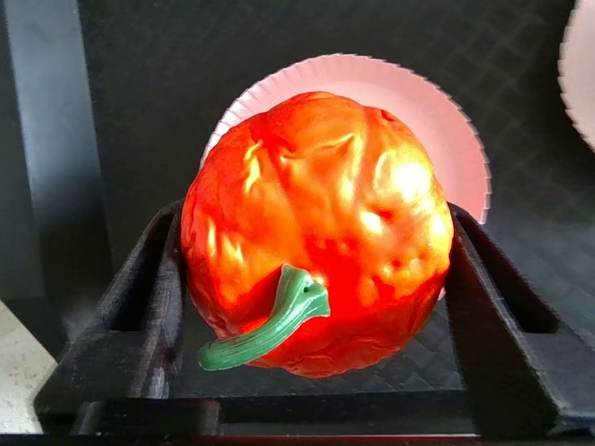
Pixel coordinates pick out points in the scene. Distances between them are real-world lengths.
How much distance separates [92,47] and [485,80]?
175 mm

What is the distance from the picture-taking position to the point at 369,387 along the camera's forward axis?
0.542ft

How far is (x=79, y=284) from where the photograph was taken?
0.179 m

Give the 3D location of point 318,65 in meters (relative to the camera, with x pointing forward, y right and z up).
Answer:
(0.153, 0.008, 0.061)

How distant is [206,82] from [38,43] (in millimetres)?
80

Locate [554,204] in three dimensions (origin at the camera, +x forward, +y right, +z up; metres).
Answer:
(0.149, 0.094, 0.007)

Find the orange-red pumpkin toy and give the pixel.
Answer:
[315,235]

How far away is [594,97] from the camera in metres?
0.136

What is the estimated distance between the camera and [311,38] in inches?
6.45

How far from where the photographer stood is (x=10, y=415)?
20.0 cm

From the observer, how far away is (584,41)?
0.134 meters

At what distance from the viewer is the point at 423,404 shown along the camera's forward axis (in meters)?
0.158

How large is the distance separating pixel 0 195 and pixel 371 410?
184 millimetres

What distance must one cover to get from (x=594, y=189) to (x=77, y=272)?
0.702ft

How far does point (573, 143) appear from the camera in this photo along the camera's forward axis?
14.7 centimetres
